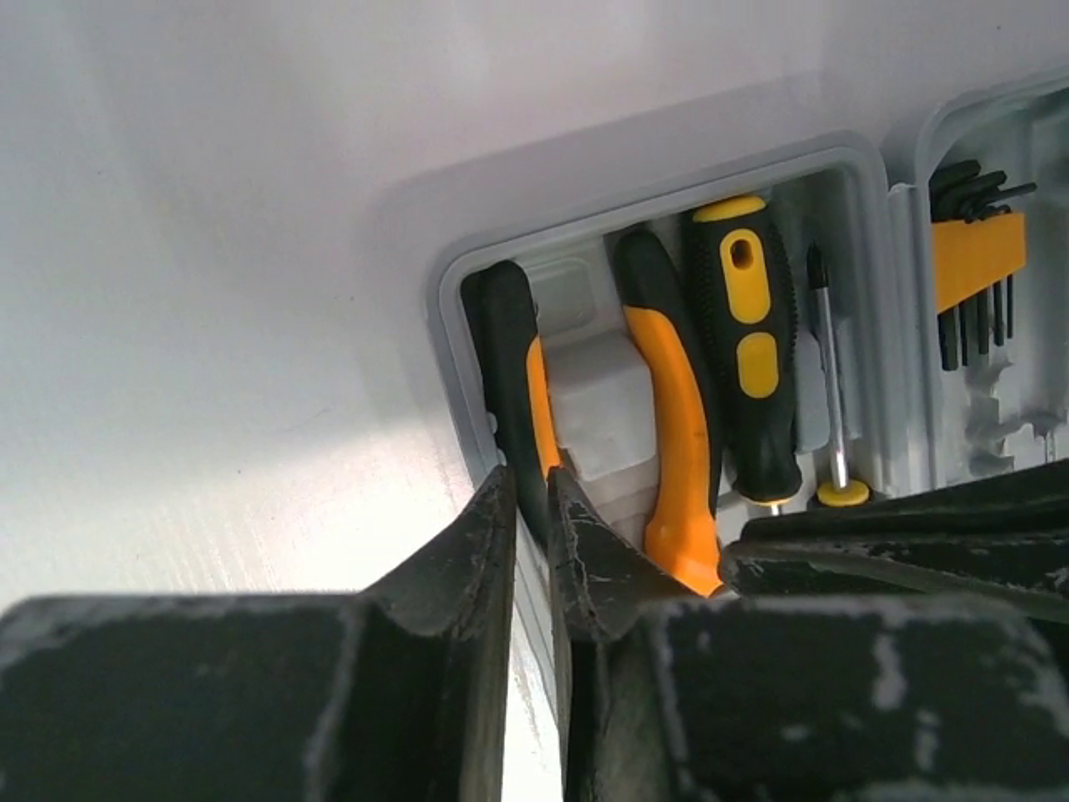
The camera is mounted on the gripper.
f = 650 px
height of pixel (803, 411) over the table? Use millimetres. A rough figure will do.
18 mm.

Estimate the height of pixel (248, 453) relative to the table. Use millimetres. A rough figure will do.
0 mm.

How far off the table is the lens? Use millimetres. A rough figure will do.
171 mm.

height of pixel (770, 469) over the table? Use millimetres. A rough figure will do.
22 mm.

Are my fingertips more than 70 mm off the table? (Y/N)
N.

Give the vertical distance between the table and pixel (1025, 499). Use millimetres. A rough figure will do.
88 mm.

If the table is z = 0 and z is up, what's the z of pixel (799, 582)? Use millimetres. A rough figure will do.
66 mm.

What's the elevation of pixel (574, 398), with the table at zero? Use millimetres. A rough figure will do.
18 mm.

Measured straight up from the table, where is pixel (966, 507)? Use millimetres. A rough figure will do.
80 mm.

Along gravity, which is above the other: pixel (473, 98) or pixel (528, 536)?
Pixel (528, 536).

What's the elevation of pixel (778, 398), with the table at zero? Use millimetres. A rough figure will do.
24 mm.

